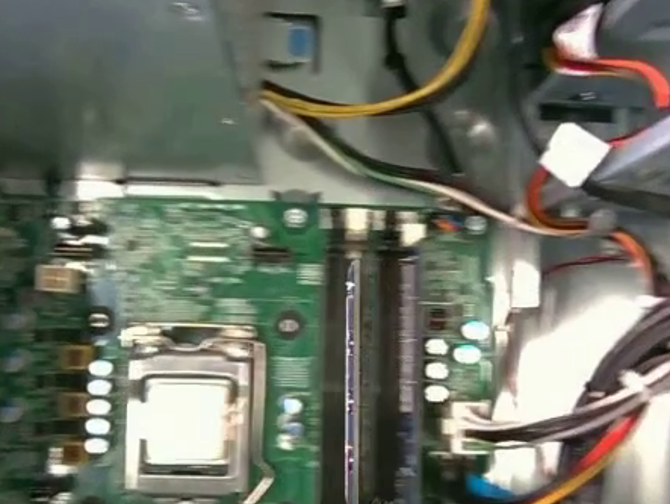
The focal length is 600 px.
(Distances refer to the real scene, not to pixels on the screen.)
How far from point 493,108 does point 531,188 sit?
57 mm

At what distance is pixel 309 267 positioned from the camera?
0.794ft

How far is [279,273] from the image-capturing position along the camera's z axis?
24.1cm

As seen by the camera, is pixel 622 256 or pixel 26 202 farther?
pixel 622 256

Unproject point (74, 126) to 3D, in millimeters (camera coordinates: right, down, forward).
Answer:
(-81, -39, 187)

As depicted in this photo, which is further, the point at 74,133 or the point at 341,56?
the point at 341,56

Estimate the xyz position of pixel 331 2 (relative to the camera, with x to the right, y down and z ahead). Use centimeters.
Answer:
(-0.2, -10.8, 27.0)

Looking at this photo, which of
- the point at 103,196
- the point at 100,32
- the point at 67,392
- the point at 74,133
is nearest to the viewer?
the point at 100,32

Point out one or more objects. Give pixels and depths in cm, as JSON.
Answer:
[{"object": "processor socket", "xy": [189, 423], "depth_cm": 22.6}]

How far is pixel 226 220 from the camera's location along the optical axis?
243 mm

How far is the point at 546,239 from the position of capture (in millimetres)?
261

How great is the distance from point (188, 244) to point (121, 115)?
7.4 centimetres

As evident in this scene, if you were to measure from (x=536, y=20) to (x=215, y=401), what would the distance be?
0.18m

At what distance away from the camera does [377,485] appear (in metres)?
0.22

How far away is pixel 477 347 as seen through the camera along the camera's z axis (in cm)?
23.5

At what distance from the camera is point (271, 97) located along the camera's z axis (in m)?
0.24

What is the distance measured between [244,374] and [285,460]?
3.8 cm

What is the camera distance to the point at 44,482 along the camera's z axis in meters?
0.23
